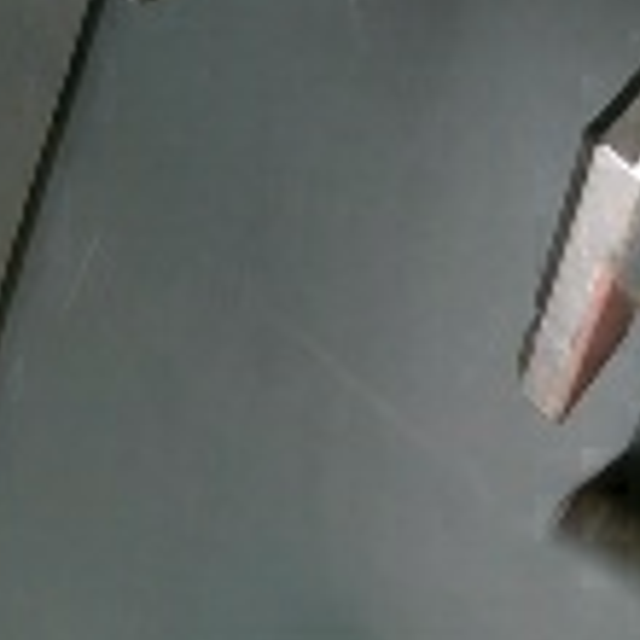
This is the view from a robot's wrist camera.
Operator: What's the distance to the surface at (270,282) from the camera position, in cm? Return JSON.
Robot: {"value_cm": 28.8}
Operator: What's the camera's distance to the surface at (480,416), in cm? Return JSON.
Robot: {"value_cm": 25.6}
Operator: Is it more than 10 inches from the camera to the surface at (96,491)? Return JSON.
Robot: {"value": true}
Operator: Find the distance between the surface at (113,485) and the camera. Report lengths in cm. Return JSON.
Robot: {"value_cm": 31.7}
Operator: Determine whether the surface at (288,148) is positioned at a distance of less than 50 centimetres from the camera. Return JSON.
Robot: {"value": true}
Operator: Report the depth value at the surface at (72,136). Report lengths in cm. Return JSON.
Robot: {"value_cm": 32.6}
